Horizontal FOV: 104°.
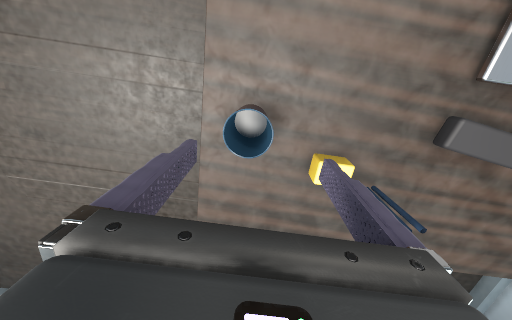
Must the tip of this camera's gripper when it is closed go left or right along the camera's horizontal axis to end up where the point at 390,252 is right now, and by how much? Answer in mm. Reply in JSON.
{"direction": "right", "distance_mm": 47}

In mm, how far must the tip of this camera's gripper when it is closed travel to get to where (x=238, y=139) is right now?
168

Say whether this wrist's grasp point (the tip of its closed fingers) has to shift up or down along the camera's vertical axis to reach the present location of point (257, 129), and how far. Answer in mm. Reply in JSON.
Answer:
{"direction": "up", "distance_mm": 60}

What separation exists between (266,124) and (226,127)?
0.341 feet

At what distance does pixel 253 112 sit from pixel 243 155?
10.7cm

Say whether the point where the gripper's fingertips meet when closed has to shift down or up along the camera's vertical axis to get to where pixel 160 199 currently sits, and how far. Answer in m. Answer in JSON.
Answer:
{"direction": "down", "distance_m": 0.025}

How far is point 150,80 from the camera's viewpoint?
1.078m

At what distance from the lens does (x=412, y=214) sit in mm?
473

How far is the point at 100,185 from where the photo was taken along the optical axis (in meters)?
1.322

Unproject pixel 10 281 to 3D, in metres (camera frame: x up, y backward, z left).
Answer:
(-1.010, -1.677, 2.041)

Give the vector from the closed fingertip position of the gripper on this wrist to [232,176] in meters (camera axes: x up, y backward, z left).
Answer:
(-0.036, -0.236, 0.056)

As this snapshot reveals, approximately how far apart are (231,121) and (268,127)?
0.066 metres

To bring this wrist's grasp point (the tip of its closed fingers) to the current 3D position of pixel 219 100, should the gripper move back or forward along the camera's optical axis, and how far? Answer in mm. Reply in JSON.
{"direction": "forward", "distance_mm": 177}

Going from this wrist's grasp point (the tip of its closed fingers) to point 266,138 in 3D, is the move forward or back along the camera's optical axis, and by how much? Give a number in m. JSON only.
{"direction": "forward", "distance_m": 0.138}

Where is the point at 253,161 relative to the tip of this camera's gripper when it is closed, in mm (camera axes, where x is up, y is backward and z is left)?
(-3, -222, 9)

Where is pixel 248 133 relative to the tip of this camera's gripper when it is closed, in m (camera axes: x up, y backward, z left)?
(0.052, -0.190, 0.019)

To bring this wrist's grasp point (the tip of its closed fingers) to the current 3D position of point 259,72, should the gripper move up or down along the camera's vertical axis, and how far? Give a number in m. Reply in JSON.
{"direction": "up", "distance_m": 0.159}

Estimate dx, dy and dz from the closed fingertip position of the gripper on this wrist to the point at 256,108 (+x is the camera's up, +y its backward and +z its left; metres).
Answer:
(0.080, -0.107, 0.003)

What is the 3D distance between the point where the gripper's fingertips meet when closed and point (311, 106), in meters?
0.229

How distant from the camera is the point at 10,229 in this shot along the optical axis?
1.472 m
